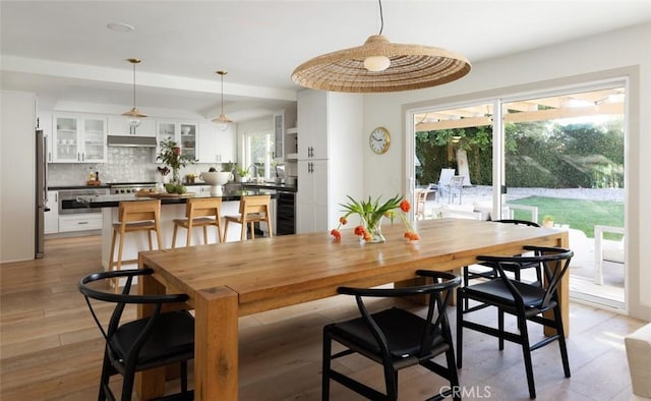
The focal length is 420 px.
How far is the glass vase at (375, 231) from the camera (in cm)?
263.1
